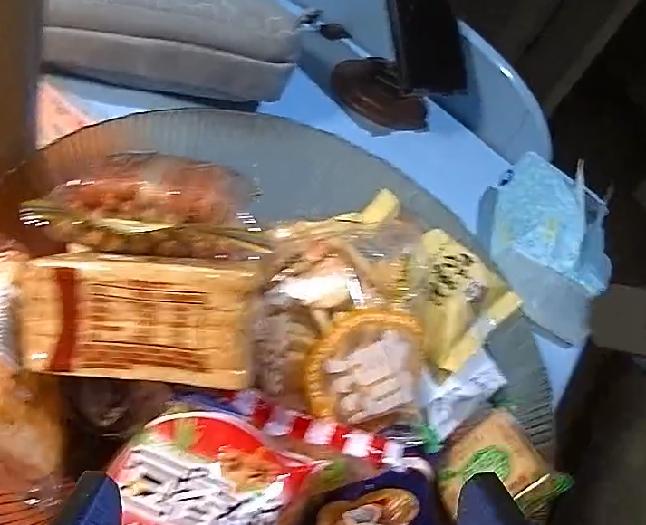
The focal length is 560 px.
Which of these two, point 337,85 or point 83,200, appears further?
point 337,85

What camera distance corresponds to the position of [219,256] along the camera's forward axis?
8.04 inches

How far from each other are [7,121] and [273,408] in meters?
0.154

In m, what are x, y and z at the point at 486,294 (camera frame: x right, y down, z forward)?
(0.075, 0.014, 0.251)

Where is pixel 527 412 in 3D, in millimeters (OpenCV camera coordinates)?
(97, 68, 244)

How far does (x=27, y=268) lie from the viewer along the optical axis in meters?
0.155

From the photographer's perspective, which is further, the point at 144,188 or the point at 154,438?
the point at 144,188

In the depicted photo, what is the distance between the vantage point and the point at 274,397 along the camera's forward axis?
0.650 ft

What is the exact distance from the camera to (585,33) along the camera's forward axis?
1.584 metres

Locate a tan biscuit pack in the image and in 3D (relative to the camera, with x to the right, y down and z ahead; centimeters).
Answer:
[143, 314], at (-5.3, 1.5, 15.8)

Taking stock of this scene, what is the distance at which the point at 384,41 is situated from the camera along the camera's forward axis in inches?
20.43

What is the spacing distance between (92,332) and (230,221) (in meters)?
0.074

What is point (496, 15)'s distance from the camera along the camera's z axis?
2.028 meters

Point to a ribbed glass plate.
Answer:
[188, 128]

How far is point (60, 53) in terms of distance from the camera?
13.19 inches

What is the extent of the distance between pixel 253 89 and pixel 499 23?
2.107m

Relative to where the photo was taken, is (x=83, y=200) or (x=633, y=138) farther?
(x=633, y=138)

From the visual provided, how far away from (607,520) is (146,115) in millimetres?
974

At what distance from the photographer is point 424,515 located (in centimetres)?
20.2
